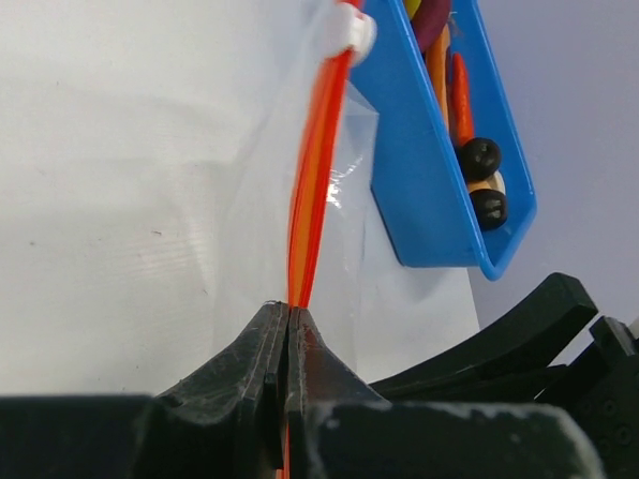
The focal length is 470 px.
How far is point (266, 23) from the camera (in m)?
0.511
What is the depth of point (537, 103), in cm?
76.6
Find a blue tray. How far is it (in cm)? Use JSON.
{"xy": [439, 238], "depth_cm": 57.3}
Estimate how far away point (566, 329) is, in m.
0.169
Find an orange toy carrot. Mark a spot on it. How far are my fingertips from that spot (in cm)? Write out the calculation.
Where the fingertips would meet: at (289, 314), depth ≈ 14.9 cm
Orange toy carrot: at (463, 122), depth ≈ 73.3 cm
Ahead = object depth − fingertip depth = 73.3 − 14.9 = 58.4 cm
Right of the fingertips ≈ 25.6 cm
Down from the fingertips ≈ -23.8 cm
Distance = √(ahead² + right² + down²) = √(58.4² + 25.6² + (-23.8)²) = 68.1 cm
